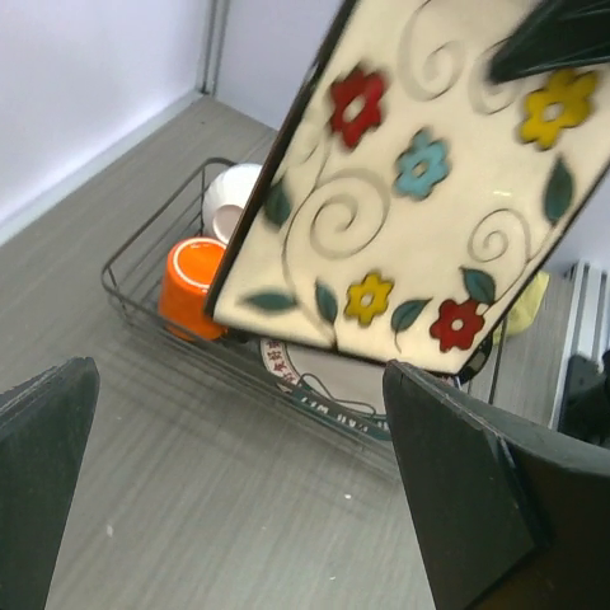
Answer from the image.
(1) Which is nearer the gripper, the orange mug @ [193, 259] or the square cream plate @ [422, 184]?
a) the orange mug b) the square cream plate
Solution: b
